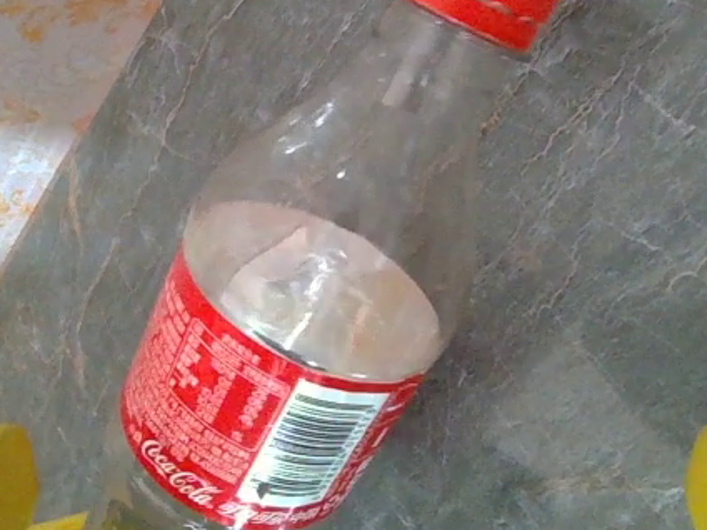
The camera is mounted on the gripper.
Q: Seen from the camera, which is farther off, pixel [559, 512] or pixel [90, 2]? Reply in plain English.
A: I'd go with pixel [90, 2].
Q: Tell me which of pixel [29, 502] and pixel [402, 355] sits nearer to the lens. Reply in plain English.
A: The nearer one is pixel [29, 502].
Q: Camera distance of pixel [394, 235]? Reply in plain English.
A: Maybe 12.0 centimetres.
